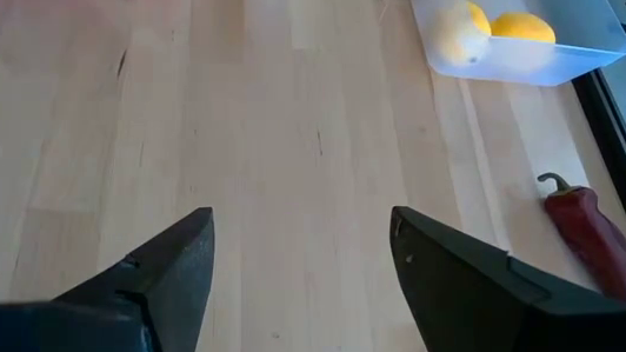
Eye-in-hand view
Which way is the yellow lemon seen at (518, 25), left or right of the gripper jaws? right
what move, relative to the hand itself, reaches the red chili right by 262 millimetres, down by 113 millimetres, forward by 179 millimetres
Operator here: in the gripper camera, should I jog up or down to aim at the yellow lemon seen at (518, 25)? up
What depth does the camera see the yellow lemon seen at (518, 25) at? ~374 millimetres
